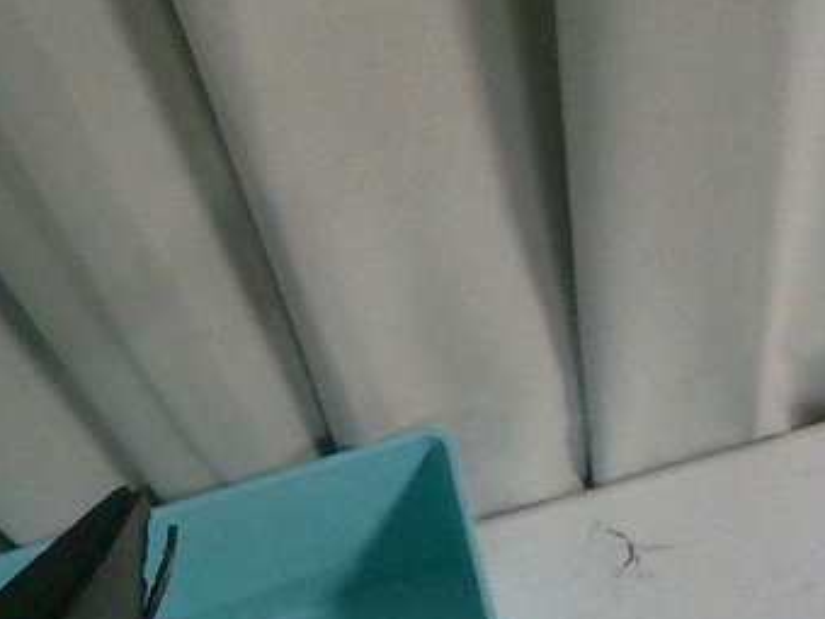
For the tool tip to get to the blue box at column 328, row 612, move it 5.6 cm left, 31.2 cm down and 25.4 cm forward.
